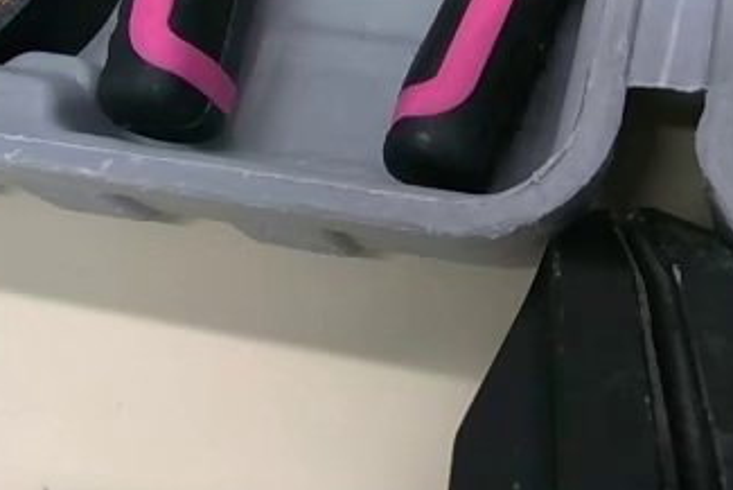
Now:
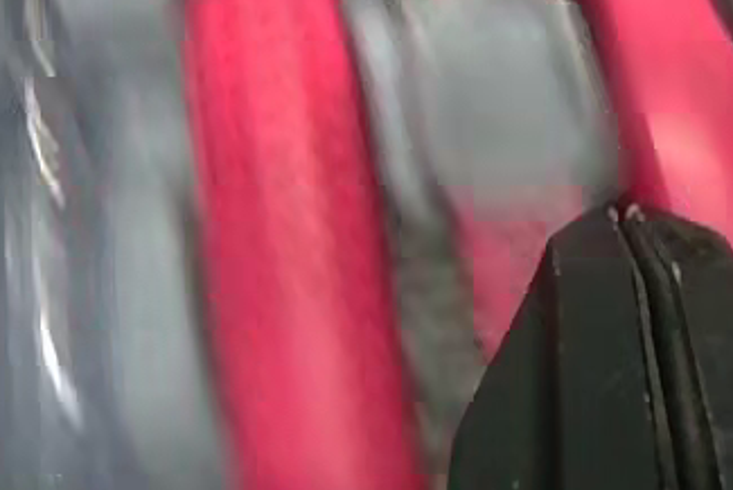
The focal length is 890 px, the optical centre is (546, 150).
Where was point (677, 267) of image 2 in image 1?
on the gripper
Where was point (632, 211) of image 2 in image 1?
on the gripper
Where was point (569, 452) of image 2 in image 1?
on the gripper
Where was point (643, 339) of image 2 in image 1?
on the gripper
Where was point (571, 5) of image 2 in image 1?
out of view
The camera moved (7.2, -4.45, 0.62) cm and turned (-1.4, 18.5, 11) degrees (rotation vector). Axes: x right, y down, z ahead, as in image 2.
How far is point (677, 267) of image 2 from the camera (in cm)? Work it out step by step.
Match in image 1: it moves with the camera, so can't triangulate
Depth by eye ≈ 7.6 cm
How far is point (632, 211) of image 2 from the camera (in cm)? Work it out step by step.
Match in image 1: it moves with the camera, so can't triangulate
Depth by eye ≈ 9.1 cm
